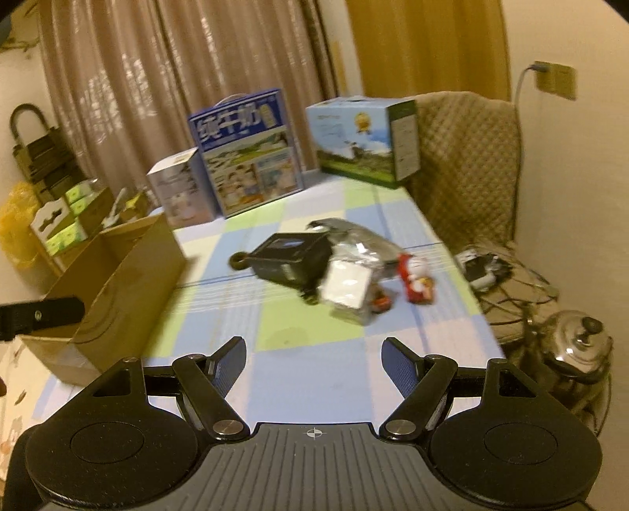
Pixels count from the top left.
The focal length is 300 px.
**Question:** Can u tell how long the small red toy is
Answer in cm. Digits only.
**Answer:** 7.8

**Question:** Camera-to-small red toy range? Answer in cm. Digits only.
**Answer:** 38.5

